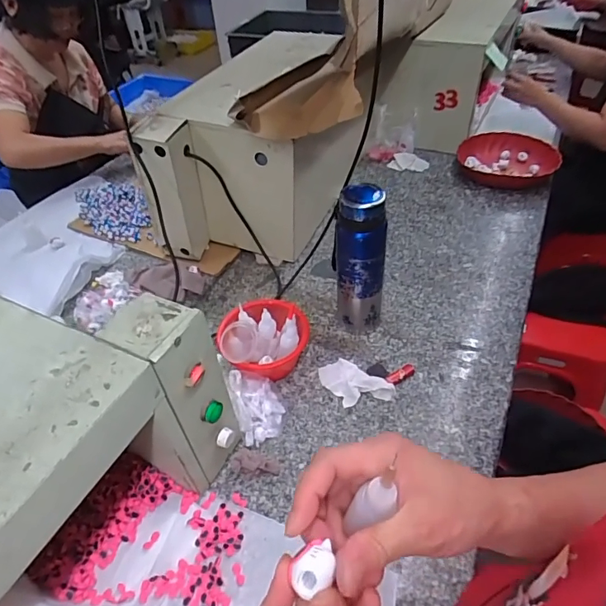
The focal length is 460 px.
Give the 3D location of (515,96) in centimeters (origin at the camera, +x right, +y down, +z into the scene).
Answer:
(63.3, -61.5, 136.9)

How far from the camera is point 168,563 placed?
586 mm

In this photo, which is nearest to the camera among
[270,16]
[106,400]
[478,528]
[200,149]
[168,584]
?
[478,528]

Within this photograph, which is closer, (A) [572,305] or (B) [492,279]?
(B) [492,279]

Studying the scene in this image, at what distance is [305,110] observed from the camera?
758 millimetres

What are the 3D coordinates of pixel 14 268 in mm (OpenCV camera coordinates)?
(-652, -77, 1039)

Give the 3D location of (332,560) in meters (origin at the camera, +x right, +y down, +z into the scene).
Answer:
(0.015, 0.129, 0.232)

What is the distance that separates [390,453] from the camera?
0.257 meters

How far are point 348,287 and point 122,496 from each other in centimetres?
45.8

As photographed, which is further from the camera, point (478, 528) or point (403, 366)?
point (403, 366)

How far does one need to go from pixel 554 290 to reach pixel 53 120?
1403 mm

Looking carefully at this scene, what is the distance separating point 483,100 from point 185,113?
1.121 metres

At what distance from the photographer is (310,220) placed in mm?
1235

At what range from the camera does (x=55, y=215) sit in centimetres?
117.3

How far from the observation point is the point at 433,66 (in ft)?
3.785

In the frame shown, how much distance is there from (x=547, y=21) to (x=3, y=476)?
2.111m

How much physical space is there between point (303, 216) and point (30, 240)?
0.664m

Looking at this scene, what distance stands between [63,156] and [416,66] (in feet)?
3.131

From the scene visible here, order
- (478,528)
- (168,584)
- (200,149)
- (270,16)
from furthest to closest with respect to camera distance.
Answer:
(270,16), (200,149), (168,584), (478,528)

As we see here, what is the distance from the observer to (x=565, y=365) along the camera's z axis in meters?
1.134

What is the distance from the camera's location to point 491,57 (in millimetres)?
1128

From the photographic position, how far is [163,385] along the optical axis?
19.42 inches

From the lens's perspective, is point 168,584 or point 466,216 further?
point 466,216
